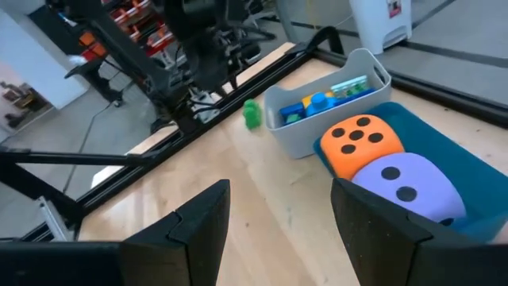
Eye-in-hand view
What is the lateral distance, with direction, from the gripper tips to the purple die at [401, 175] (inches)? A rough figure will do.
5 in to the right or so.
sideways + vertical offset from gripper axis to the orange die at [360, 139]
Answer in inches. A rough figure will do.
It's 4 in to the right and 2 in down in the gripper's frame.
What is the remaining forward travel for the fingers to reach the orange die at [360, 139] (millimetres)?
Roughly 188 mm.
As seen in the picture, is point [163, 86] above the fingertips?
Yes.
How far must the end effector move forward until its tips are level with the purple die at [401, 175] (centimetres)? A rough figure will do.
The purple die at [401, 175] is 13 cm ahead.
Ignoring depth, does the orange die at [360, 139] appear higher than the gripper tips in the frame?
Yes.
